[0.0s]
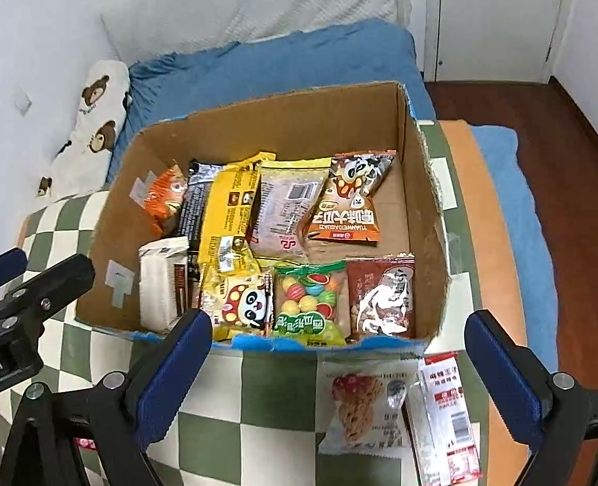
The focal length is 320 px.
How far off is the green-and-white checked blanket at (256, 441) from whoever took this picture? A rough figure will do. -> 27 centimeters
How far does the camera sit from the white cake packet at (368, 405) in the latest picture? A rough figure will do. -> 24 centimeters
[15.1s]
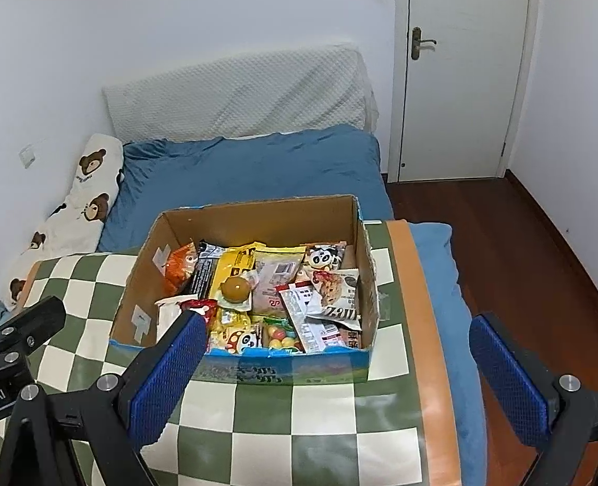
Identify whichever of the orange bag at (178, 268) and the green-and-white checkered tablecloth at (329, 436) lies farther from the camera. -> the orange bag
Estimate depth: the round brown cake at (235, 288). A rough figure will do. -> 45 centimeters
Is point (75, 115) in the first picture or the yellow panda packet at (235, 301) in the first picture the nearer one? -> the yellow panda packet at (235, 301) in the first picture
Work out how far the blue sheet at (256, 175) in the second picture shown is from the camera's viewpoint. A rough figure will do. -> 140 centimeters
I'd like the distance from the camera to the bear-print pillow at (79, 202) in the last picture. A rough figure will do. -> 125 centimeters
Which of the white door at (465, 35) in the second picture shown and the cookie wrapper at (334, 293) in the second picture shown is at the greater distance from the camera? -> the white door
